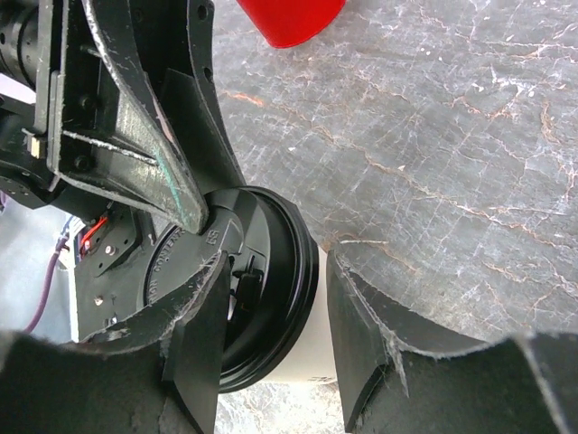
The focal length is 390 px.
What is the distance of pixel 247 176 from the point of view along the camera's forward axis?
0.36 meters

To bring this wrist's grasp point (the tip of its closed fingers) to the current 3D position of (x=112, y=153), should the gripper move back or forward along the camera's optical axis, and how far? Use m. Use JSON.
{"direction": "forward", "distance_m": 0.038}

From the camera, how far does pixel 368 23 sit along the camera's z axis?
1.182 feet

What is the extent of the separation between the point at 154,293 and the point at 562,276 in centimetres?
19.8

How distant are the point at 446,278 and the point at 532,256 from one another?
0.146ft

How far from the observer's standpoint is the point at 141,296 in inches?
7.01

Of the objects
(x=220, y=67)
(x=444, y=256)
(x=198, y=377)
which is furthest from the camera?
(x=220, y=67)

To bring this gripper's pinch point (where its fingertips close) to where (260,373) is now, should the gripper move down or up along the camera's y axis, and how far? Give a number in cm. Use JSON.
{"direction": "down", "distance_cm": 4.0}

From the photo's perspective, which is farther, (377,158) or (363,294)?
(377,158)

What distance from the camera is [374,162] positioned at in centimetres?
28.9

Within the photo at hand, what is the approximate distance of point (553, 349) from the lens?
0.109 ft

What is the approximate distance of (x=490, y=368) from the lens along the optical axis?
0.04 meters

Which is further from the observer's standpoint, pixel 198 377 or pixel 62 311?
pixel 62 311

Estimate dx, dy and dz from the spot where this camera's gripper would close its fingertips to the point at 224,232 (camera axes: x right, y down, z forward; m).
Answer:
(-0.023, -0.011, 0.015)

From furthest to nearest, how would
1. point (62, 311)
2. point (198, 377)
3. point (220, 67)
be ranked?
point (220, 67), point (62, 311), point (198, 377)

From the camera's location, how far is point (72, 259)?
46.2cm

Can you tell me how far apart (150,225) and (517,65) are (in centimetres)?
34.9

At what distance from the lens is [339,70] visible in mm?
355

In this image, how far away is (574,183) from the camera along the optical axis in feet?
0.69

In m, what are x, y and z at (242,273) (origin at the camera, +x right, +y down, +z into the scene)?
(-0.018, 0.021, 0.148)

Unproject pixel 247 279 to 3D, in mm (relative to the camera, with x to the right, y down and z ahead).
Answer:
(-15, 23, 143)

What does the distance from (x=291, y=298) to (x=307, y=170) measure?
191 millimetres

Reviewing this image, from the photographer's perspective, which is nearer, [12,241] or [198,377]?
[198,377]

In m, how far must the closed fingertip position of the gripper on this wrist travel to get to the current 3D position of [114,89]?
0.11

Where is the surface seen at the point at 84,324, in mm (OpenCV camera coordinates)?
(-206, 108, 388)

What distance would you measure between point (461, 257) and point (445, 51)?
0.547 feet

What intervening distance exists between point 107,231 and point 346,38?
324 mm
